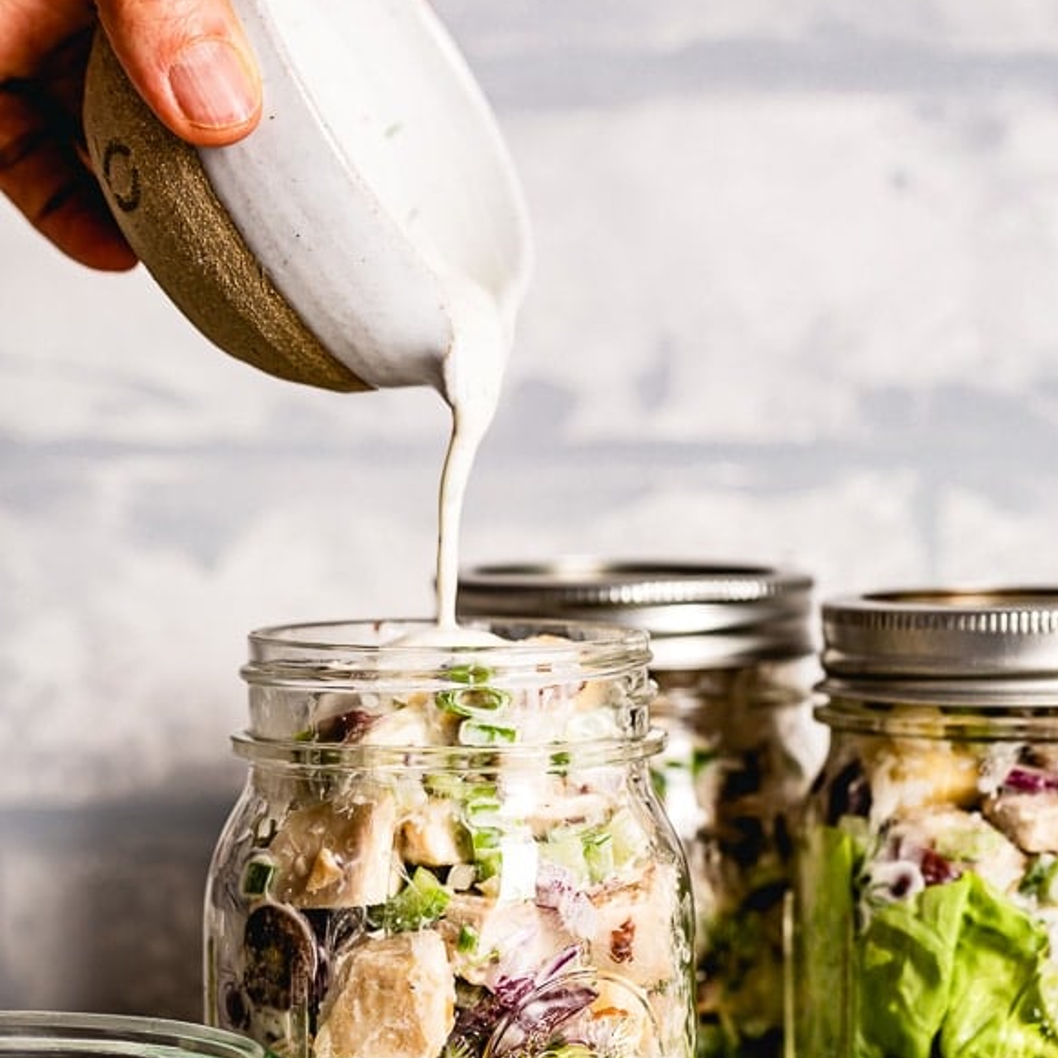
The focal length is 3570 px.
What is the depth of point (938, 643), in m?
0.63
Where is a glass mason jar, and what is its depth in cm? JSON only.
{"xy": [457, 1026], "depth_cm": 59.3}
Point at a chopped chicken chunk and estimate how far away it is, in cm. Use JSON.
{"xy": [388, 1002], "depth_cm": 58.7}
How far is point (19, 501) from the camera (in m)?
0.76
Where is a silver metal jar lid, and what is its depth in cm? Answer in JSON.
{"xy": [658, 603], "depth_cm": 68.1}
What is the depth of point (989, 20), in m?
0.76
